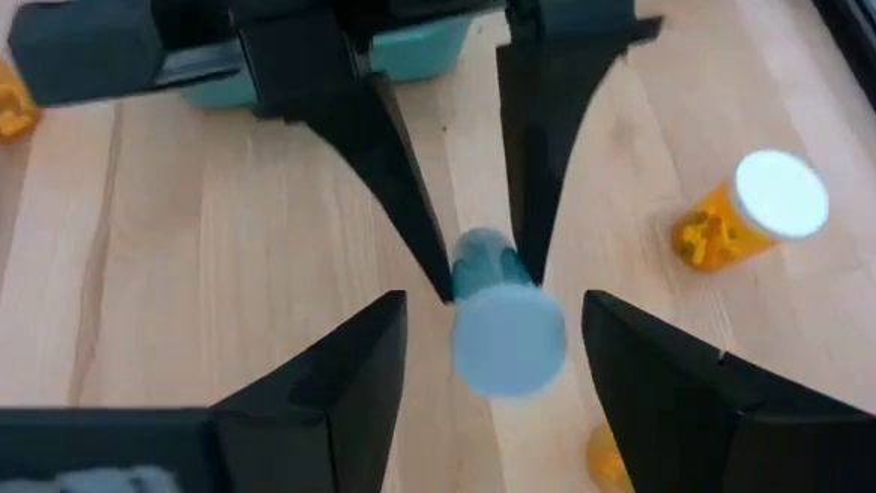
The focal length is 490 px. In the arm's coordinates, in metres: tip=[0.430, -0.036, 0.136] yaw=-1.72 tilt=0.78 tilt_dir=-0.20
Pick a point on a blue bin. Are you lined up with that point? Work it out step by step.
Blue bin: at (416, 51)
Where the gripper would land if lowered straight down: (493, 309)
Error right in the picture ≈ -0.023 m
Error up in the picture ≈ 0.173 m
Picture right, in the arm's axes = (cos(yaw), sin(yaw)) = (cos(-1.72), sin(-1.72)) = (-0.149, -0.989)
Picture up, in the arm's axes = (-sin(yaw), cos(yaw)) = (0.989, -0.149)
Move = error right × picture right + error up × picture up = -0.023 × (-0.149, -0.989) + 0.173 × (0.989, -0.149) = (0.175, -0.003) m
Goal = tip + move = (0.430, -0.036) + (0.175, -0.003) = (0.605, -0.039) m
Length of the move = √(0.175² + (-0.003)²) = 0.175 m
Lined up (within 0.02 m)? 0.175 ≥ 0.02, so no
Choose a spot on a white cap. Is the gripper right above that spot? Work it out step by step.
White cap: at (780, 194)
Where the gripper would land if lowered straight down: (493, 309)
Error right in the picture ≈ 0.148 m
Error up in the picture ≈ 0.078 m
Picture right, in the arm's axes = (cos(yaw), sin(yaw)) = (cos(-1.72), sin(-1.72)) = (-0.149, -0.989)
Picture up, in the arm's axes = (-sin(yaw), cos(yaw)) = (0.989, -0.149)
Move = error right × picture right + error up × picture up = 0.148 × (-0.149, -0.989) + 0.078 × (0.989, -0.149) = (0.055, -0.158) m
Goal = tip + move = (0.430, -0.036) + (0.055, -0.158) = (0.485, -0.194) m
Length of the move = √(0.055² + (-0.158)²) = 0.167 m
Lined up (within 0.02 m)? 0.167 ≥ 0.02, so no
